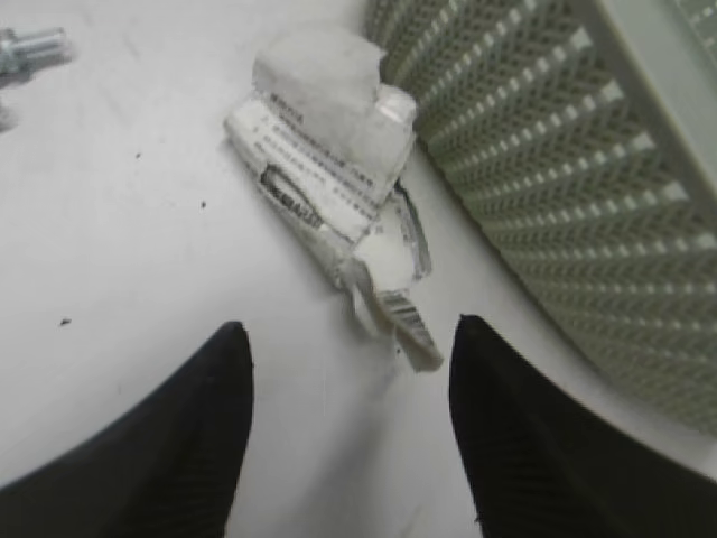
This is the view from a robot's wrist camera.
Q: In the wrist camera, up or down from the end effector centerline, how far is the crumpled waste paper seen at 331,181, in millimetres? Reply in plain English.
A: Just 28 mm up.
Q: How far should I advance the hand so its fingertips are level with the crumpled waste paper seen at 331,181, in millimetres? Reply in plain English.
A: 43 mm.
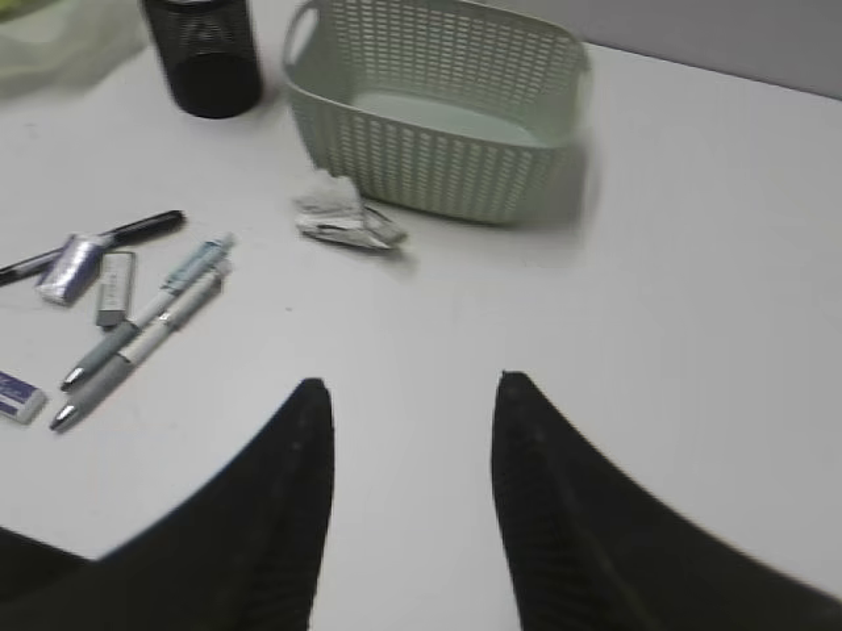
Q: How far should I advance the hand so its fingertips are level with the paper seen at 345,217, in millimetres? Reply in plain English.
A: 334 mm.
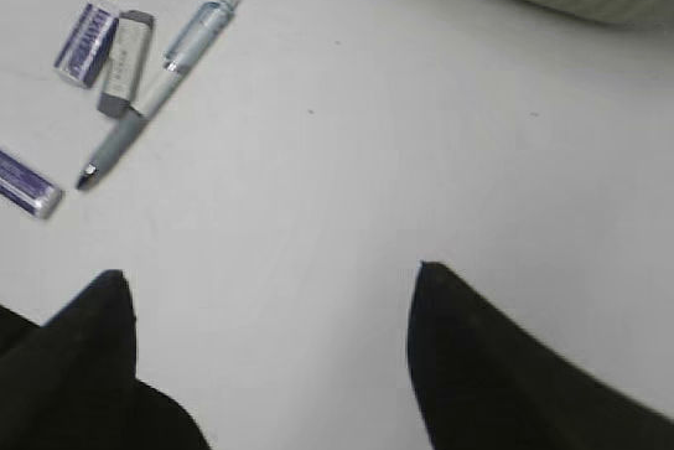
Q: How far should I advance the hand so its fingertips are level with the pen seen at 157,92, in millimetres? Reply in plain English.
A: 231 mm.
